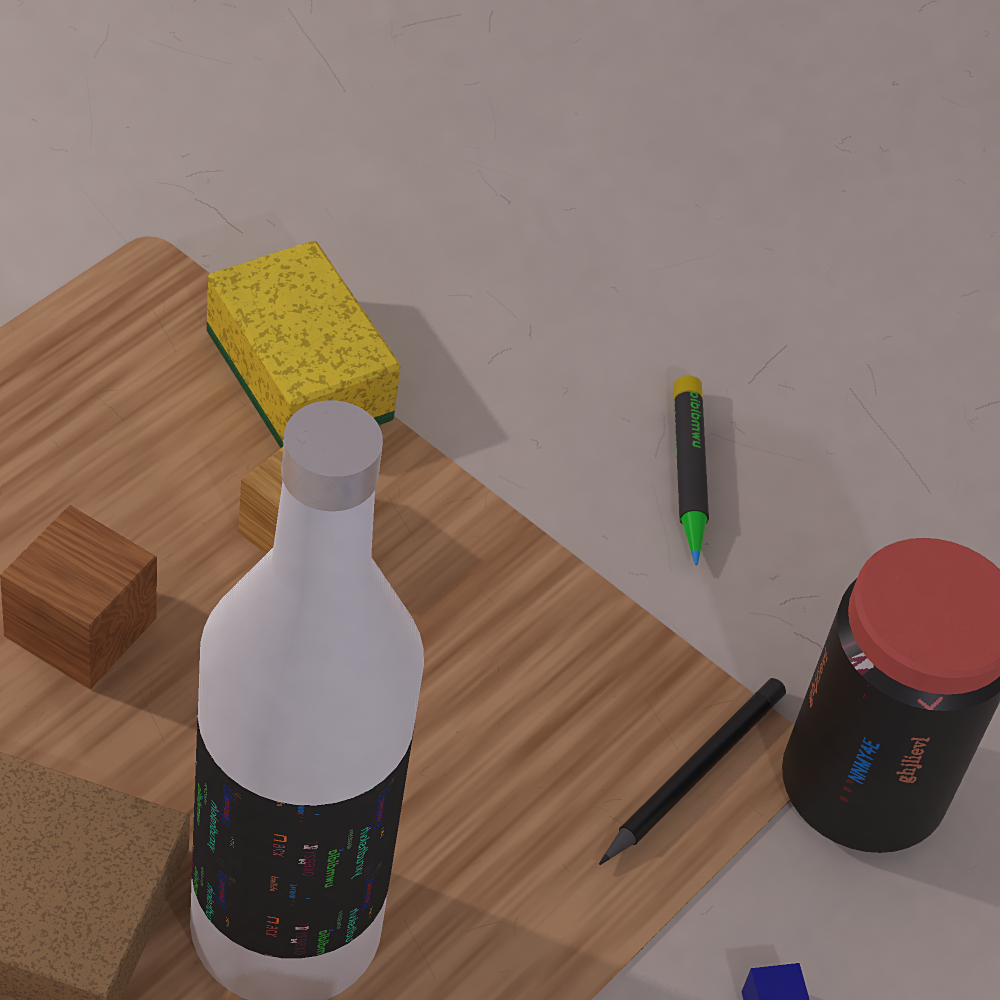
### Give the depth of the jar at (898,696) relative to the camera.
0.961 m

### Camera-to-sponge at (299,337) range?
1.138 m

### What's the z-distance of the pen at (696,767) from the camera?
1.055 m

### Find the distance between the sponge at (299,337) and the jar at (898,696).
0.335 m

